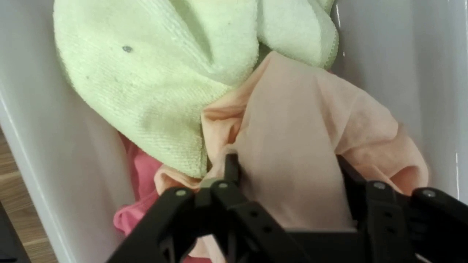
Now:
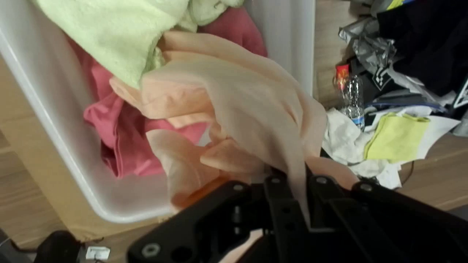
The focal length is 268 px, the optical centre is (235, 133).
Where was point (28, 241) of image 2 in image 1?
out of view
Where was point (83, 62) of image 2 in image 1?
[128, 152]
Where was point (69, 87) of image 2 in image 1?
[103, 183]
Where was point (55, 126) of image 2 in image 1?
[64, 243]
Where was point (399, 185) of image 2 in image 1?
out of view
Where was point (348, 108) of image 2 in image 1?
out of view
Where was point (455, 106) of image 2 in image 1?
out of view
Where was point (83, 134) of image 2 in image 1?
[109, 247]
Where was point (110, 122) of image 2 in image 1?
hidden
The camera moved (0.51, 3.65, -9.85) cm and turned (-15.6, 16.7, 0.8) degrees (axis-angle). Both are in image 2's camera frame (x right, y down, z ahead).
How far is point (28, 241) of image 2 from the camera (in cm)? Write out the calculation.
Match in image 1: out of view, so can't triangulate
Depth ~ 75.2 cm
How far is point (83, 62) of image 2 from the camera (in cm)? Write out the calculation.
Match in image 1: (128, 152)
Lens distortion: small
Corrected for the turn = (128, 152) rotated by (15.6, -16.7, -0.8) degrees = (18, 77)
Disparity in x = 18 - 83 = -65 px
Pixels from centre = 18 - 235 = -217 px
Depth = (focal length * move right - pixels from centre * move ahead) / disparity = (268 * 0.51 - (-217) * (-9.85)) / (-65) = (136.68 - 2137.45) / (-65) = -2000.77 / (-65) = 30.8 cm
